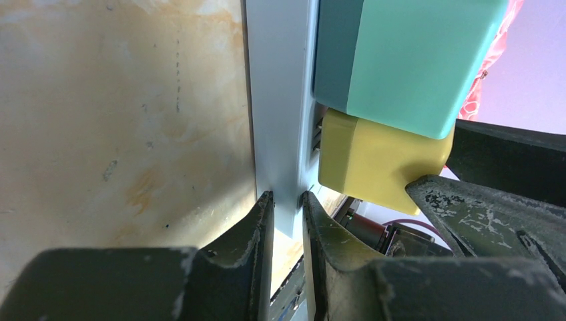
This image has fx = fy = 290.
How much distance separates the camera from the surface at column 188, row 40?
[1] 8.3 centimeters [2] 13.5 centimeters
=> 1
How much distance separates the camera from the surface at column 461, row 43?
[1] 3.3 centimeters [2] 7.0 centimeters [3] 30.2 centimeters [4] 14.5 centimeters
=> 2
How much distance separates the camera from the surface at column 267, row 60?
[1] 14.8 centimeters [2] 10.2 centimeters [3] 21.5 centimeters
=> 2
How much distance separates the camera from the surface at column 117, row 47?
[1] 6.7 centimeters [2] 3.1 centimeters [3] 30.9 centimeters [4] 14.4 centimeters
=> 1
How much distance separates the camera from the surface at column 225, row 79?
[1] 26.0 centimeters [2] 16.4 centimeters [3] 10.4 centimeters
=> 3
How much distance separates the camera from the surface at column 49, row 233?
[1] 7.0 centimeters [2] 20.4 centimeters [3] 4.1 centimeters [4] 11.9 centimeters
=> 1
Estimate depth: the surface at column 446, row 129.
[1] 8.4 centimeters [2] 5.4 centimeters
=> 1
